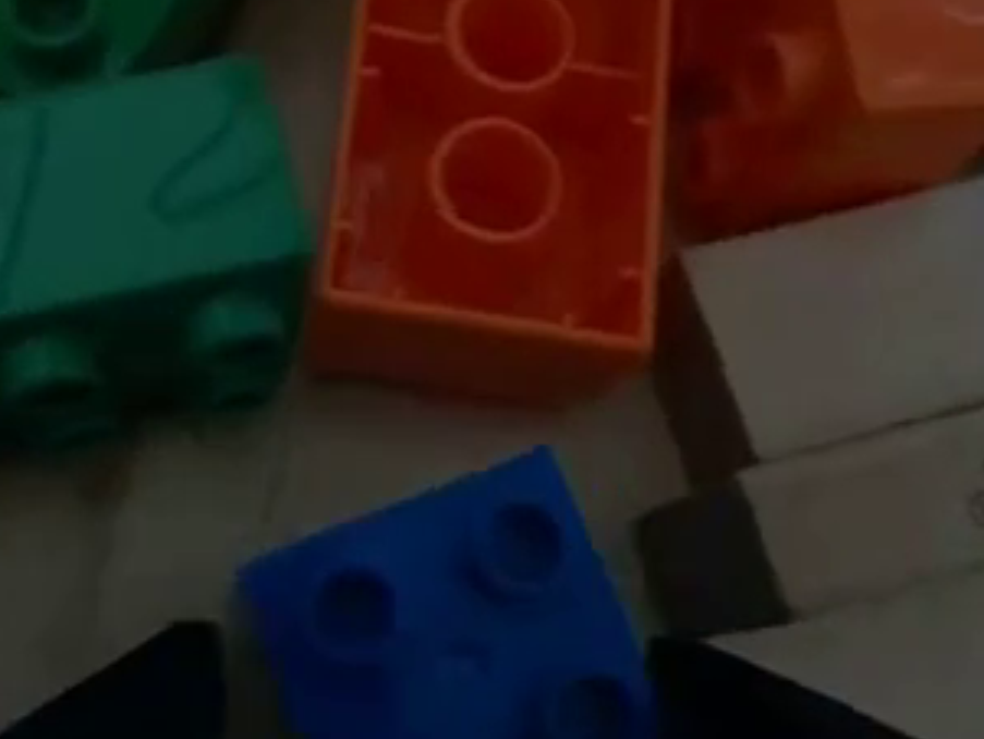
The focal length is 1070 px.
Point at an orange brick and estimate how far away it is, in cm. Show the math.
Location: (485, 292)
Endpoints: (348, 118), (663, 157)
Span in the image = √((663 − 348)² + (157 − 118)²) = 317 px
Real span ≈ 3.0 cm
Distance = focal length × real span / span in the image = 1070 × 3.0 / 317 = 10.1 cm
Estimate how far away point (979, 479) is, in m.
0.099
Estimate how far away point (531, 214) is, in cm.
10.1
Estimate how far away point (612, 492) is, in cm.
11.9
